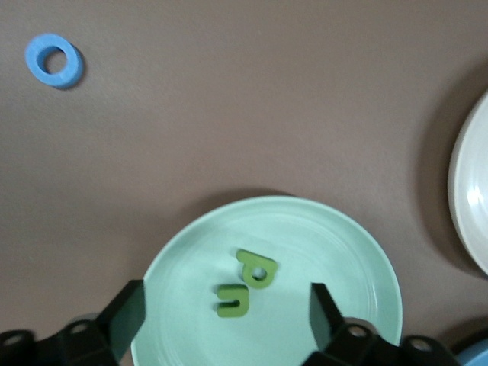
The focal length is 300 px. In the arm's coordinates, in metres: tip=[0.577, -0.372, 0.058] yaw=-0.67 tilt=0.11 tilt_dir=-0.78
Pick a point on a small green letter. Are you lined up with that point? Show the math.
Small green letter: at (255, 262)
Where the gripper would land: (224, 261)
Error right in the picture ≈ 0.023 m
Error up in the picture ≈ 0.000 m
Picture right, in the arm's axes = (cos(yaw), sin(yaw)) = (cos(-0.67), sin(-0.67)) = (0.784, -0.621)
Picture up, in the arm's axes = (-sin(yaw), cos(yaw)) = (0.621, 0.784)
Move = error right · picture right + error up · picture up = 0.023 · (0.784, -0.621) + 0.000 · (0.621, 0.784) = (0.018, -0.014) m
Goal = tip + move = (0.577, -0.372) + (0.018, -0.014) = (0.595, -0.386) m
Distance to move = √(0.018² + (-0.014)²) = 0.023 m
Lined up (within 0.02 m)? 0.023 ≥ 0.02, so no
